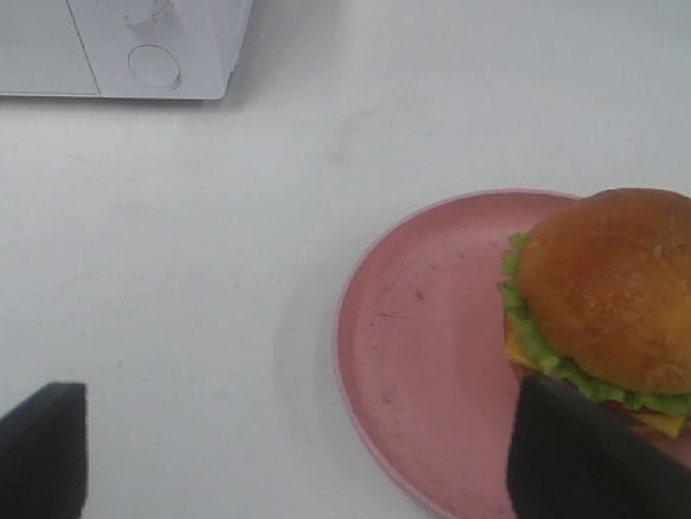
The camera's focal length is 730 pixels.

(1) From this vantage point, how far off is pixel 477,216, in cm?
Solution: 43.9 cm.
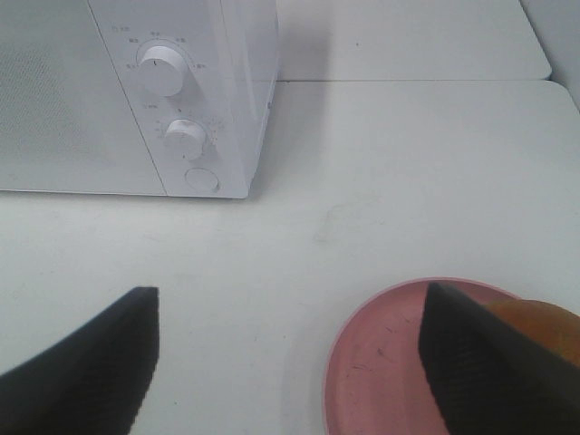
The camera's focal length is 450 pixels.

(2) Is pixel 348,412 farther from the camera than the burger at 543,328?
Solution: Yes.
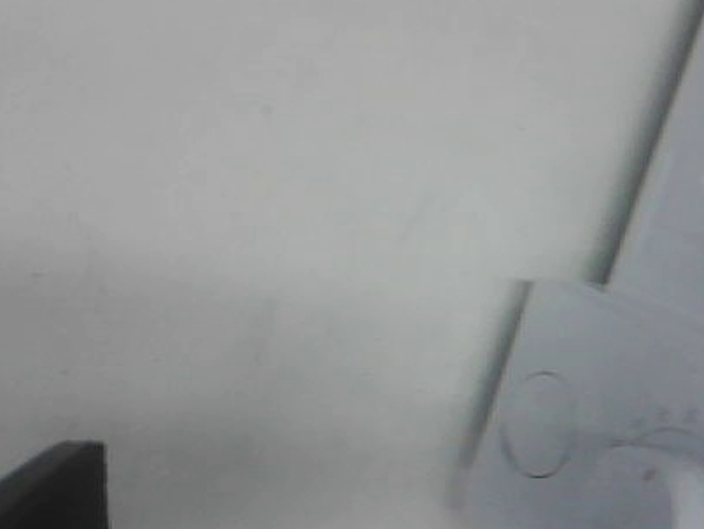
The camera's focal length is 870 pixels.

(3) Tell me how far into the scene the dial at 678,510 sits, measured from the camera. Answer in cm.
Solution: 22.7 cm.
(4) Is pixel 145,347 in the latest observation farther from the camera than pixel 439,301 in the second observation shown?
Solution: Yes.
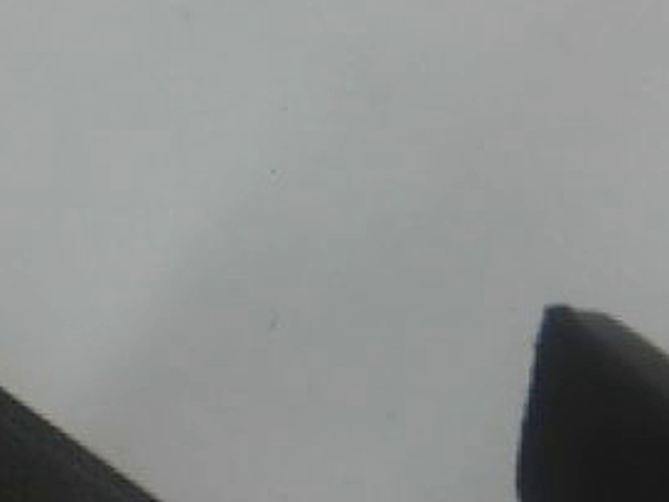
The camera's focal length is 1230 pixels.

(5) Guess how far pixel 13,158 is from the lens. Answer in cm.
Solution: 33.6 cm.
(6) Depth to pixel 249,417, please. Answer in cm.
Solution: 35.8 cm.
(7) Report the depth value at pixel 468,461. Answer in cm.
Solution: 37.6 cm.
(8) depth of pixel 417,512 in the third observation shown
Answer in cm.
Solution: 34.6 cm.
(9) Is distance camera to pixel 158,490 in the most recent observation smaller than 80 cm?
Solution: Yes.
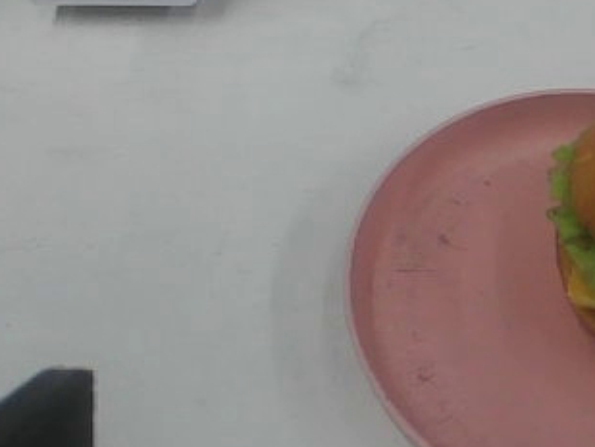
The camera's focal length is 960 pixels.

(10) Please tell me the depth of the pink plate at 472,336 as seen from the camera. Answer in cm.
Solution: 39.4 cm.
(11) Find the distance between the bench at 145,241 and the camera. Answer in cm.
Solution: 45.0 cm.
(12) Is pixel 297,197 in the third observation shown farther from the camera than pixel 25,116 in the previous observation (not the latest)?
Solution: No.
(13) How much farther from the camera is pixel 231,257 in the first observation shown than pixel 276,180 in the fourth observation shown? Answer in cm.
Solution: 9.1 cm.
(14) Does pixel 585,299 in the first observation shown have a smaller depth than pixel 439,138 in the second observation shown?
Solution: Yes.
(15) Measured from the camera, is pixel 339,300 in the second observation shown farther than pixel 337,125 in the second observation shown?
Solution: No.
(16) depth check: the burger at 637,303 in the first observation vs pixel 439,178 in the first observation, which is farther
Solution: Pixel 439,178 in the first observation.
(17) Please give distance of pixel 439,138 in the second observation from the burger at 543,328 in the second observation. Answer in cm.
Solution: 31.7 cm.
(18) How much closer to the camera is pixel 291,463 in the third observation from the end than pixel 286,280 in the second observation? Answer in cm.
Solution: 12.3 cm.
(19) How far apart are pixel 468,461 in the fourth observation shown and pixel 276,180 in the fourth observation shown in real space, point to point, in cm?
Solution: 9.8 cm.
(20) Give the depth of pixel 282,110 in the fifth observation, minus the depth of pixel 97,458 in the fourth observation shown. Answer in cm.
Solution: 14.4 cm.
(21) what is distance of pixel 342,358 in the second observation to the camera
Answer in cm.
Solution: 38.4 cm.
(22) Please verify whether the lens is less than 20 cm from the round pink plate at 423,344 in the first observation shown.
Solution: No.
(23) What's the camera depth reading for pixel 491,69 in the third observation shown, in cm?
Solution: 30.9 cm.
